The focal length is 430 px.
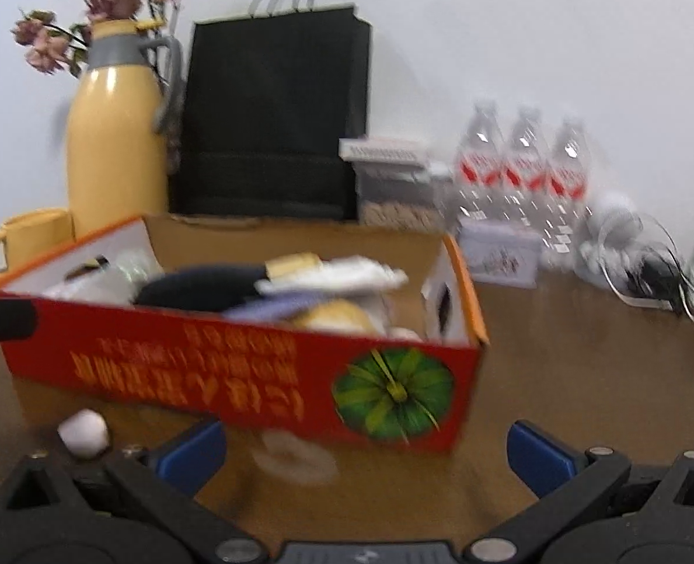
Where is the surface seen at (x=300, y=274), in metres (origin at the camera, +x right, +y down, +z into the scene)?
(-0.027, -0.005, 0.255)

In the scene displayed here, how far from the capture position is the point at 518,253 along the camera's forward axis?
0.490m

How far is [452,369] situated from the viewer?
0.197 m

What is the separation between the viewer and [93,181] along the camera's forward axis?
0.452 metres

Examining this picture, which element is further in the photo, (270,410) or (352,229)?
(352,229)

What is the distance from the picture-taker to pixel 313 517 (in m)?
0.176

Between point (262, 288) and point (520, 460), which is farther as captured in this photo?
point (262, 288)

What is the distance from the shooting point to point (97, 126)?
43.3 centimetres

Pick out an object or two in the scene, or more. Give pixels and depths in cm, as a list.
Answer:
- small white ball [83, 434]: 19.2 cm

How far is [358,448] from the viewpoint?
0.221m

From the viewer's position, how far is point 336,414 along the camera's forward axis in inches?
8.49

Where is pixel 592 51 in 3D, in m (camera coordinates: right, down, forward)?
(0.349, -0.347, 0.496)

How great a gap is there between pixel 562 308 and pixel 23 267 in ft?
1.698

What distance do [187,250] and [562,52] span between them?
1.863 feet

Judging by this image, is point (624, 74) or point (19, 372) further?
point (624, 74)

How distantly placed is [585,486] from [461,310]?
186 mm

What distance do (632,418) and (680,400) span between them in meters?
0.073

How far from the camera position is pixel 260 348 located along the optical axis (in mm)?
207
